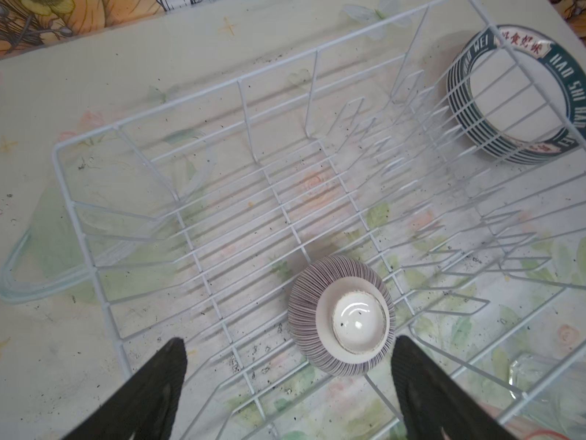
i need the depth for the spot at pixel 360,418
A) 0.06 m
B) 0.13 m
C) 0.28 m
C) 0.28 m
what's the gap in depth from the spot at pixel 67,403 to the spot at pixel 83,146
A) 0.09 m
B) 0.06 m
B) 0.06 m
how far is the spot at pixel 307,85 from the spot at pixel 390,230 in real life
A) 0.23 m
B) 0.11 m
A) 0.23 m
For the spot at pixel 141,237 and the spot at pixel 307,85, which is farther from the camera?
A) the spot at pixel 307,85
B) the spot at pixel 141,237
A) the spot at pixel 307,85
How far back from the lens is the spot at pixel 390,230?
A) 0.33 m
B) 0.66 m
A) 0.33 m
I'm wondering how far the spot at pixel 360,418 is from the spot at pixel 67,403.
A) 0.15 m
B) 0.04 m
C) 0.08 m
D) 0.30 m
D) 0.30 m
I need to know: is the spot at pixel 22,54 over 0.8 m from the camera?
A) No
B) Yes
A) No
